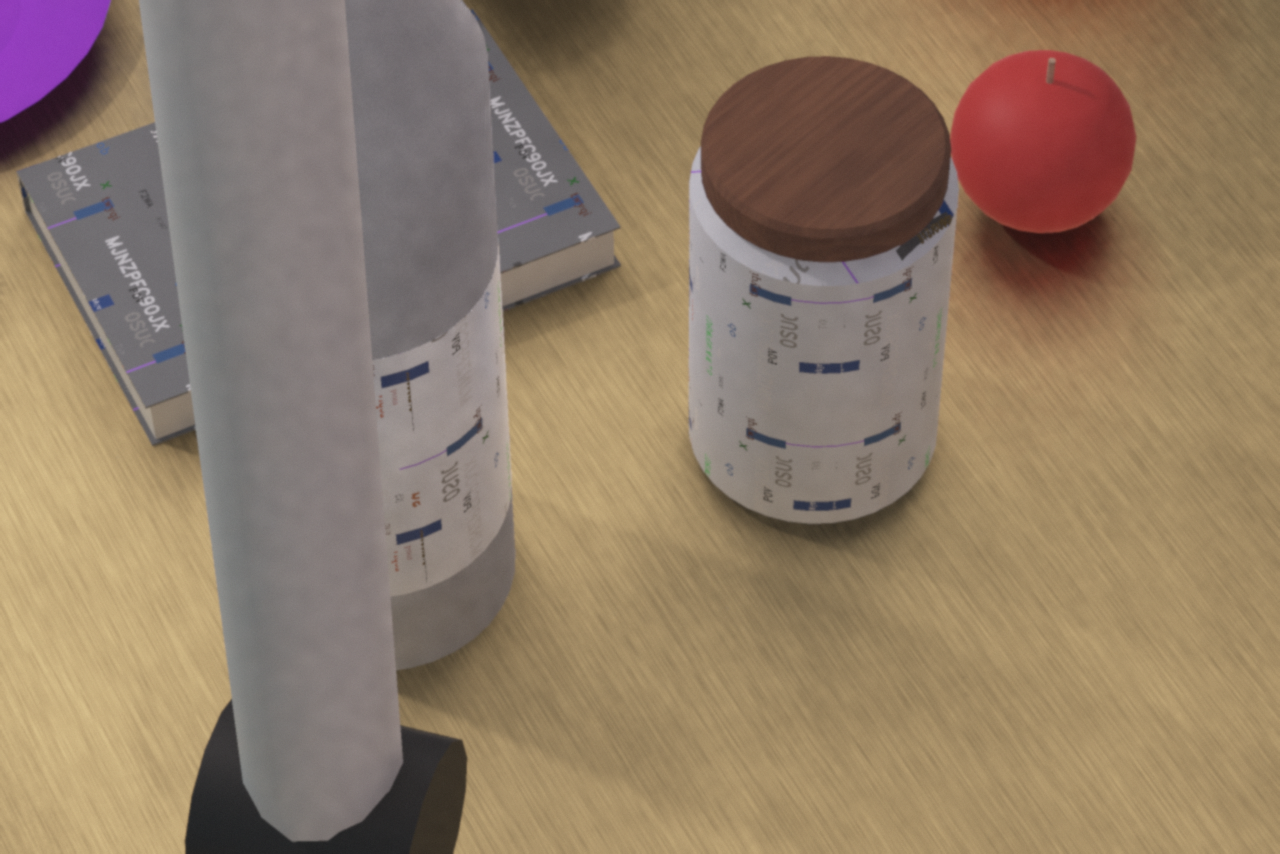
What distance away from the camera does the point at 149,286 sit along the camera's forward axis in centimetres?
125.8

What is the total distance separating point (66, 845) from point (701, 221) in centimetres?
27.7

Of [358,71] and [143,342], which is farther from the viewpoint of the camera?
[143,342]

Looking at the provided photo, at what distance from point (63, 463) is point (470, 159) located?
26.9cm

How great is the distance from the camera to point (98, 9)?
53.29 inches

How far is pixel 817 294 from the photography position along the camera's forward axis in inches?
44.16

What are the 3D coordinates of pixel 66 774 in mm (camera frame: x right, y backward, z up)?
(-181, -1158, -110)

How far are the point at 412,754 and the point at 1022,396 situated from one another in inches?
13.00

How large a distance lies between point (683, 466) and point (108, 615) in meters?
0.198

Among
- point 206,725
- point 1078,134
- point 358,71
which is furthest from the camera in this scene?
point 1078,134

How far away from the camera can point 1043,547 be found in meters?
1.211

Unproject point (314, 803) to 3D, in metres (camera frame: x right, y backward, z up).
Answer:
(-0.087, -0.982, -0.101)

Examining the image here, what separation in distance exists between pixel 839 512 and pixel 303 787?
28.6cm

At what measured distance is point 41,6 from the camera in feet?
4.472

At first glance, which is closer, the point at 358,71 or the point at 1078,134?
the point at 358,71

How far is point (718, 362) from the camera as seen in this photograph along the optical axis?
1.171 metres

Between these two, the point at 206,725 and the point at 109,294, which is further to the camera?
the point at 109,294

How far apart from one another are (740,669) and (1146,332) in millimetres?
202

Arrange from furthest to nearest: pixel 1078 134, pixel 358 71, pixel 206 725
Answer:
pixel 1078 134 → pixel 206 725 → pixel 358 71

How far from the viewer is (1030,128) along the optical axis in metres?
1.256

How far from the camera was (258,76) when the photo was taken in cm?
78.2

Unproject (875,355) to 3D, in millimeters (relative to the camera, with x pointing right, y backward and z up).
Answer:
(74, -1149, 22)

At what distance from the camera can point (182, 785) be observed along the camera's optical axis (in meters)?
1.155
